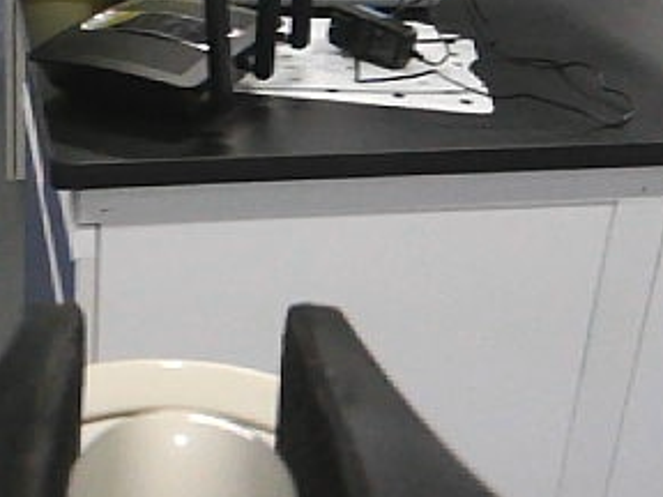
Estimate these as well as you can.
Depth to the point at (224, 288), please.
104.0cm

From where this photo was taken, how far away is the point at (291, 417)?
11.3cm

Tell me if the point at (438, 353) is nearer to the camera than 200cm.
Yes

